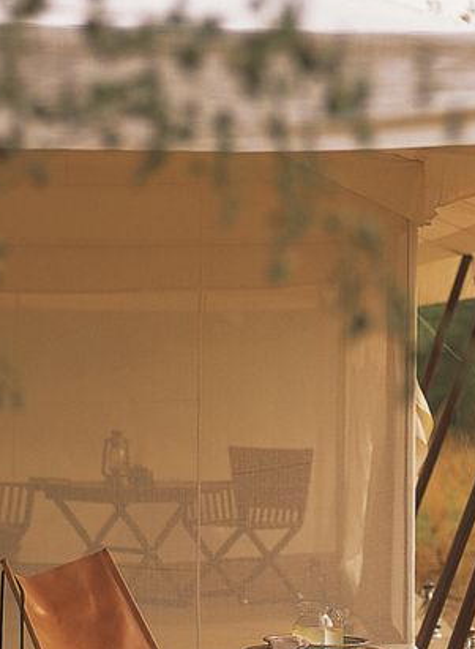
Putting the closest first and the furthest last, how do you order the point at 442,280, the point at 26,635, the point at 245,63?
1. the point at 245,63
2. the point at 26,635
3. the point at 442,280

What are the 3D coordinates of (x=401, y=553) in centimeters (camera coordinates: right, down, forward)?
(64, 89, 655)

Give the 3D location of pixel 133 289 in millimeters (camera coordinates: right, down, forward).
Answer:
(-395, -131, 6514)

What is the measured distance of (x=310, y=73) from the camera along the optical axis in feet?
6.07

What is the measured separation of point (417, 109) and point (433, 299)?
7276mm

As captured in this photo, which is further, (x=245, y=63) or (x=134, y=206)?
(x=134, y=206)

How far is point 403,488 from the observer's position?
6.55 meters

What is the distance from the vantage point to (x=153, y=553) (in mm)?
6480

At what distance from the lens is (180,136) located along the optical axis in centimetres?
187

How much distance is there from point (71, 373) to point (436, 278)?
4.81m

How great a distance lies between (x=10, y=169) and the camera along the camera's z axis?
1850mm

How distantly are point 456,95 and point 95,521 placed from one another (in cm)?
296

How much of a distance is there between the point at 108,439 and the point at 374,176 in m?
1.43

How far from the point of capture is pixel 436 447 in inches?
337

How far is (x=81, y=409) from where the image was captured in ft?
21.3

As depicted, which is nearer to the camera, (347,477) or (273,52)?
(273,52)

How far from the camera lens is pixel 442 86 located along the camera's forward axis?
3.99 metres

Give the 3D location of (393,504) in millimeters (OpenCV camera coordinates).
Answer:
(606, 698, 6561)

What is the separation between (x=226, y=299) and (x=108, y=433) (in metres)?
0.68

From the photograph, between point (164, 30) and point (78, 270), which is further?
point (78, 270)

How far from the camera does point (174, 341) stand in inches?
256

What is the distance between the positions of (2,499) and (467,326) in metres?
15.4

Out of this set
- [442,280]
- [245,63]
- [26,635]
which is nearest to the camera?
[245,63]
